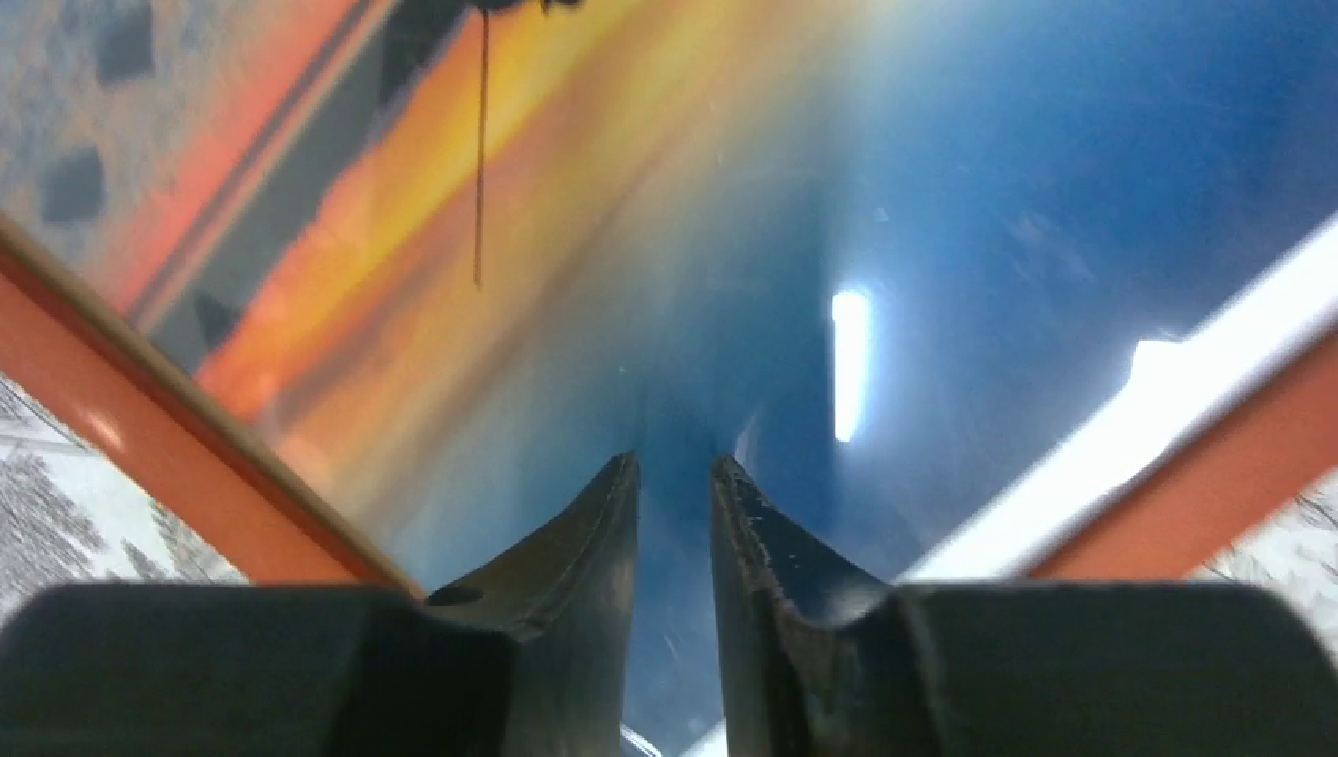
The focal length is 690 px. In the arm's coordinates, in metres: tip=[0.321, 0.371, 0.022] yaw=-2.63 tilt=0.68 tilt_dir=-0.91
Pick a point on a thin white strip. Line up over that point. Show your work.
Thin white strip: pixel (1187, 387)
Spot straight below the gripper: (676, 459)
Error right in the image: about 0.111 m
Error up in the image: about 0.017 m
Image right, in the arm's axes = (cos(yaw), sin(yaw)) = (cos(-2.63), sin(-2.63)) = (-0.872, -0.490)
Image up, in the arm's axes = (-sin(yaw), cos(yaw)) = (0.490, -0.872)
Move = error right * image right + error up * image up = 0.111 * (-0.872, -0.490) + 0.017 * (0.490, -0.872) = (-0.088, -0.069) m
Target = tip + move = (0.321, 0.371) + (-0.088, -0.069) = (0.233, 0.302) m
Length of the move = sqrt((-0.088)^2 + (-0.069)^2) = 0.112 m
Lined up already (within 0.02 m)? 0.112 >= 0.02, so no
